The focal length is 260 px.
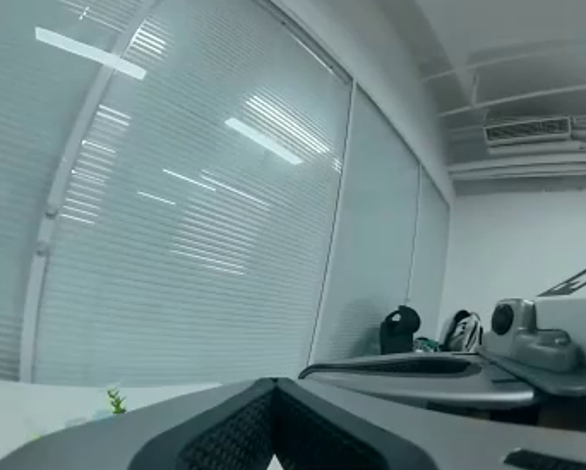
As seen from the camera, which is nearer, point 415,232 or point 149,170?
point 149,170

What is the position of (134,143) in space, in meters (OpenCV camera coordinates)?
(-0.468, -0.282, 0.675)

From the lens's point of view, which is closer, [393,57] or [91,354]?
[91,354]

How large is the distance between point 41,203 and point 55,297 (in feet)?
0.832

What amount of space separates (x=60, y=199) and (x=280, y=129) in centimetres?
84.7

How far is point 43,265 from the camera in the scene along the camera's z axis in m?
0.481

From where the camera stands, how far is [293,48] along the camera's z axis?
3.762 feet

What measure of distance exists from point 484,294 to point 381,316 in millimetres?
1682

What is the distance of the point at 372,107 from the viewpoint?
5.309 ft

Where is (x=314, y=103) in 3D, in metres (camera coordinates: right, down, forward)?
(0.112, -0.653, 1.224)

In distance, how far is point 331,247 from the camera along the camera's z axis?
1272mm

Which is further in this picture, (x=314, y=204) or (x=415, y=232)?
(x=415, y=232)

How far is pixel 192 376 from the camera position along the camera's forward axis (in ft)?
2.562

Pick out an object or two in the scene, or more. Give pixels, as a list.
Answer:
- flower [113, 400]

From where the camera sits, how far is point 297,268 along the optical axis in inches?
44.28

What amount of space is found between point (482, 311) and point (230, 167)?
2915 millimetres

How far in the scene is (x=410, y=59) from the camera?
85.88 inches

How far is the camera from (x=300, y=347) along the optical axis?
1.141 metres
